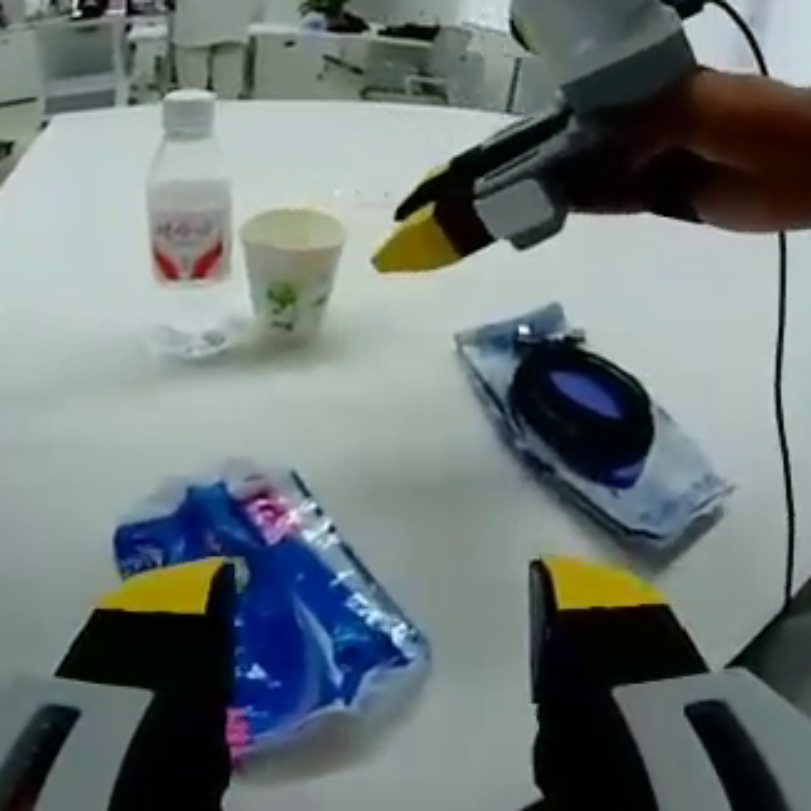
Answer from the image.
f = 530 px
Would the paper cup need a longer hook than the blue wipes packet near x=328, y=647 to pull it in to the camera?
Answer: yes
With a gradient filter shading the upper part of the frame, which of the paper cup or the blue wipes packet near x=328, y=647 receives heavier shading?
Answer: the paper cup
